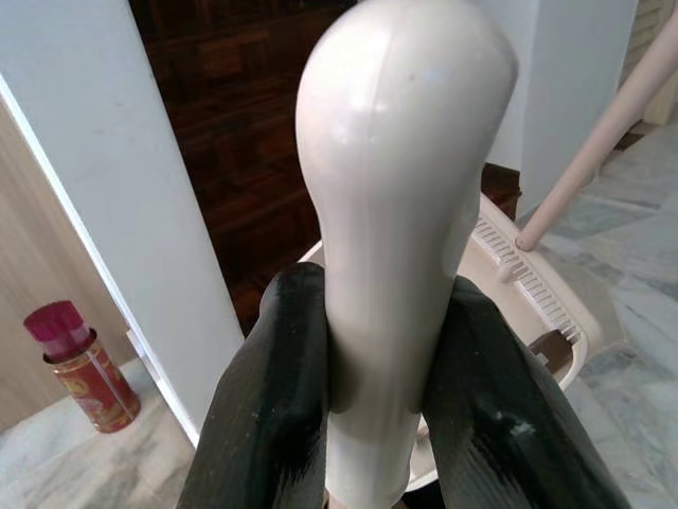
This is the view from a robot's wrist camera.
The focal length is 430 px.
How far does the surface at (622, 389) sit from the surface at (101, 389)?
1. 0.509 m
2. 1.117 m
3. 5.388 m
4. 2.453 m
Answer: 2. 1.117 m
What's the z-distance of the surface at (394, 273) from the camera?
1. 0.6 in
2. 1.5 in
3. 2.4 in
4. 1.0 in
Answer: 3. 2.4 in
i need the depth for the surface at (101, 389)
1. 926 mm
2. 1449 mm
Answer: 1. 926 mm
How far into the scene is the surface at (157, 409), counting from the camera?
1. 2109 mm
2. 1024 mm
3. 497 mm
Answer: 2. 1024 mm
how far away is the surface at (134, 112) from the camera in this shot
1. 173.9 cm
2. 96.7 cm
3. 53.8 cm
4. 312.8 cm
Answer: 3. 53.8 cm
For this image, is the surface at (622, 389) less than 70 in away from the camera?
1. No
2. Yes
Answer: 2. Yes
